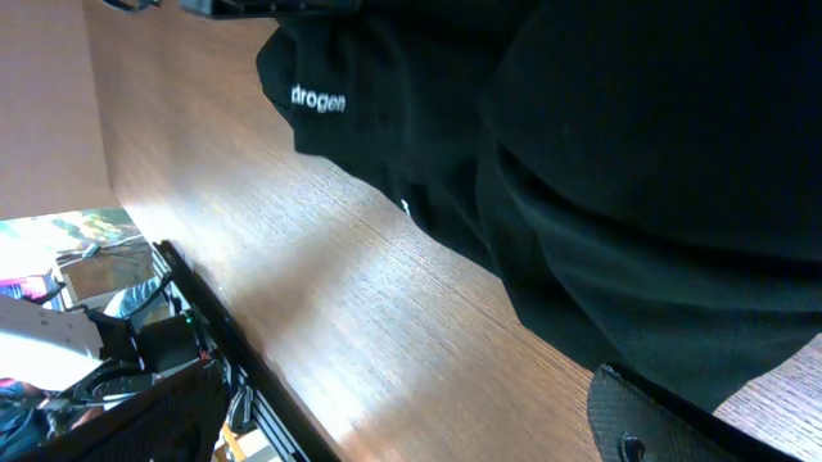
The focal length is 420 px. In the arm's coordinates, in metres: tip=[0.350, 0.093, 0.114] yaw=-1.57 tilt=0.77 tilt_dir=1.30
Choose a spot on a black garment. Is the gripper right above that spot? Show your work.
Black garment: at (586, 132)
Where the gripper would land: (602, 260)
Offset right in the picture ≈ -0.001 m
Offset up in the picture ≈ 0.055 m
Picture right, in the arm's axes = (cos(yaw), sin(yaw)) = (cos(-1.57), sin(-1.57)) = (0.001, -1.000)
Picture up, in the arm's axes = (-sin(yaw), cos(yaw)) = (1.000, 0.001)
Move = offset right × picture right + offset up × picture up = -0.001 × (0.001, -1.000) + 0.055 × (1.000, 0.001) = (0.055, 0.001) m
Goal = tip + move = (0.350, 0.093) + (0.055, 0.001) = (0.405, 0.094) m
Distance to move = √(0.055² + 0.001²) = 0.055 m
Lined up (within 0.02 m)? 0.055 ≥ 0.02, so no
